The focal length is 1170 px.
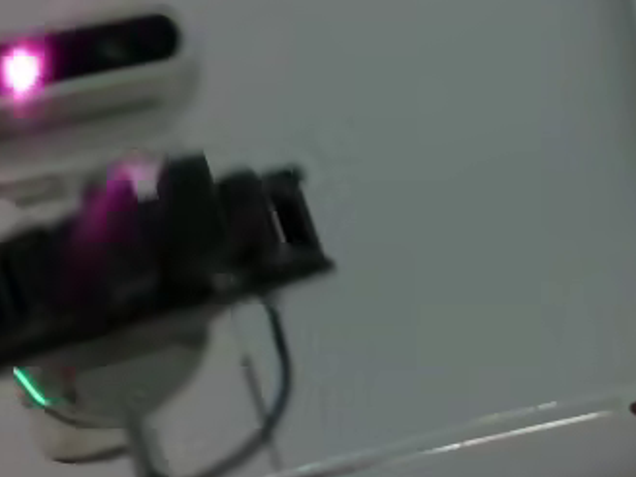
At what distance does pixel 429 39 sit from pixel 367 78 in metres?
0.06

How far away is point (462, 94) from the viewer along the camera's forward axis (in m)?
0.89

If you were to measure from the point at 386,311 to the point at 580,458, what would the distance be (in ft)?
0.68

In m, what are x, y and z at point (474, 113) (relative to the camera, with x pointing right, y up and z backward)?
(0.118, 0.095, -0.888)

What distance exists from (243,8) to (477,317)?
0.958ft

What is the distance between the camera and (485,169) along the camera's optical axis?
0.90 metres

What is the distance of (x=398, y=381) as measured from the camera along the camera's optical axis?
0.91m

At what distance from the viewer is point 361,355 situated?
0.90 metres

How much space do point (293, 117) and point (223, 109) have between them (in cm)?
5.0

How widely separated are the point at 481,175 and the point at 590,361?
17.8cm

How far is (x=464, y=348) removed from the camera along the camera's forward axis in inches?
35.88

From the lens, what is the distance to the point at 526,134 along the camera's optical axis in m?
0.90

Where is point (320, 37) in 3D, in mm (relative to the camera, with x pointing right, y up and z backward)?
(3, 146, -863)

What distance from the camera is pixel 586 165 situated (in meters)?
0.90

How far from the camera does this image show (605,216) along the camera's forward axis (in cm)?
91.2

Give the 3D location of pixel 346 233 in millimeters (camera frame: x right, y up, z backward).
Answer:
(21, 4, -886)

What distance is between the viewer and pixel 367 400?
2.967 feet

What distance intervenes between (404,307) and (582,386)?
0.17m
